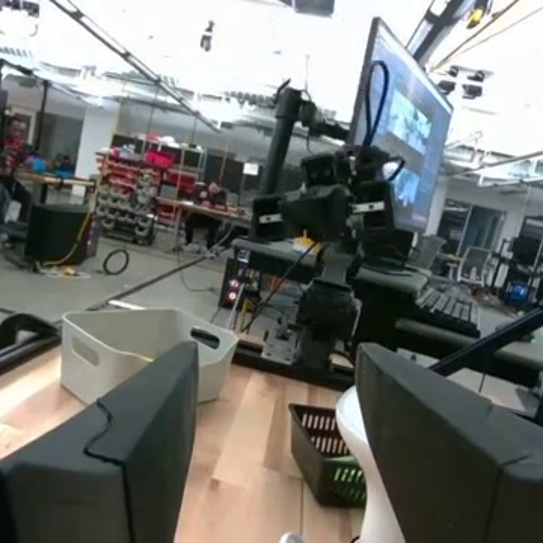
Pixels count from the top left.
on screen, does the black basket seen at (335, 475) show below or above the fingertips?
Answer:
Below
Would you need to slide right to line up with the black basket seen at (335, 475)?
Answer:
Yes
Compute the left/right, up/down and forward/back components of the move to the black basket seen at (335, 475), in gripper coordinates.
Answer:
70 mm right; 224 mm down; 211 mm forward
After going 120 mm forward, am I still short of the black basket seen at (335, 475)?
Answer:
Yes
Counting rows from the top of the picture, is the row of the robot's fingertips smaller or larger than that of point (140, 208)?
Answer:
Larger
